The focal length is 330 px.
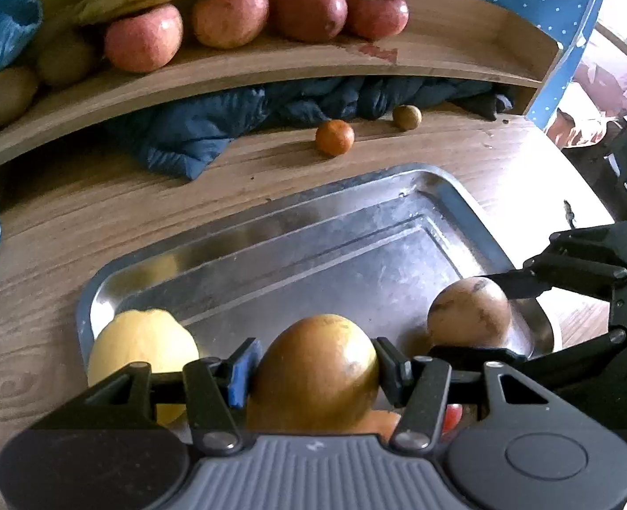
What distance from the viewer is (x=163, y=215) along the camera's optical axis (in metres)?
0.218

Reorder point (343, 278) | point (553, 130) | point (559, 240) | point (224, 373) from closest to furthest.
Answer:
point (224, 373) → point (559, 240) → point (343, 278) → point (553, 130)

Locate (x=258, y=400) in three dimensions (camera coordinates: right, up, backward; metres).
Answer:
(-0.020, -0.053, -0.111)

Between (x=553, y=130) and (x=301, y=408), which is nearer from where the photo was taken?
(x=301, y=408)

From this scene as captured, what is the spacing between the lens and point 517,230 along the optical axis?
10.26 inches

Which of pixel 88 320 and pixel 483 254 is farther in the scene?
pixel 483 254

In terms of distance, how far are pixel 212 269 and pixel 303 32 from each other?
21.1cm

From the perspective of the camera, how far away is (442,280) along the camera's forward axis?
22.0cm

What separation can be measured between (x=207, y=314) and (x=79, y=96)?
0.663ft

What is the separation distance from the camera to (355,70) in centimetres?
24.7

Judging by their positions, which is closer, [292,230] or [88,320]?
[88,320]

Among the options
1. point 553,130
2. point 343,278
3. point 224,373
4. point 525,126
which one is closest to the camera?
point 224,373

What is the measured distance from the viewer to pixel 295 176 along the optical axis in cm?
25.2

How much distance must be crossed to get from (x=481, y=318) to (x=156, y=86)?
0.259m

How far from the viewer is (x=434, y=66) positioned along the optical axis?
0.269 m

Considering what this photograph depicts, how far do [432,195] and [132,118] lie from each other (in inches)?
10.02

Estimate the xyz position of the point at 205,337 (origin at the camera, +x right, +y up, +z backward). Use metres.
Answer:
(-0.063, -0.047, -0.178)

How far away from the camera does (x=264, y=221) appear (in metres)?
0.211

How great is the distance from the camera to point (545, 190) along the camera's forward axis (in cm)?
30.2

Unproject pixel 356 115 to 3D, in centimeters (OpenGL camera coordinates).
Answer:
(4.2, 13.9, -30.1)

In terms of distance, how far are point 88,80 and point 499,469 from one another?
0.328m

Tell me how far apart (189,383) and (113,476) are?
0.040 metres

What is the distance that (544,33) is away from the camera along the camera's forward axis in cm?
28.5
